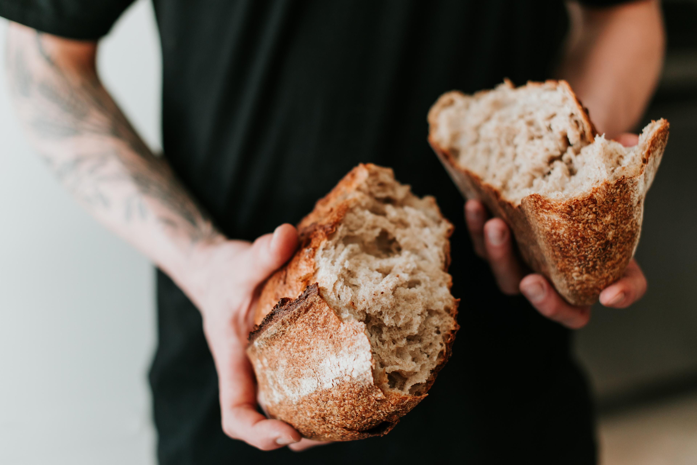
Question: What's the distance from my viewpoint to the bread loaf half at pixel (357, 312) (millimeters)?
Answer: 307

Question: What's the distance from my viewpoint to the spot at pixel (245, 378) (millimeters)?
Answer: 351

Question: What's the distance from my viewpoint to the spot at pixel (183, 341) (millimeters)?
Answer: 449

